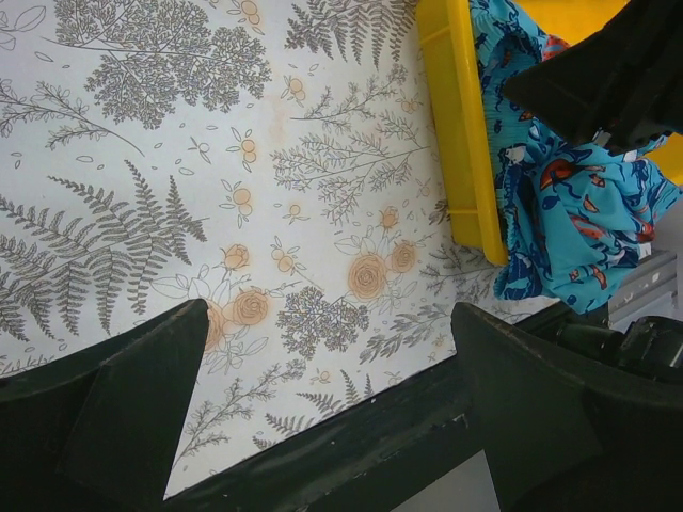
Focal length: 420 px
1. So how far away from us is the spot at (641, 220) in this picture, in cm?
34.8 centimetres.
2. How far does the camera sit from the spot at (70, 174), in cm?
25.0 centimetres.
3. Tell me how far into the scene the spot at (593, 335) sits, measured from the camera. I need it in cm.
46.1 centimetres.
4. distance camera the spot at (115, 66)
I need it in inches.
10.1 inches.
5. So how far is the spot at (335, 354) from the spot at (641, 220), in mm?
282 millimetres.
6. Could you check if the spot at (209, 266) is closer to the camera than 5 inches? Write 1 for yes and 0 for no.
0
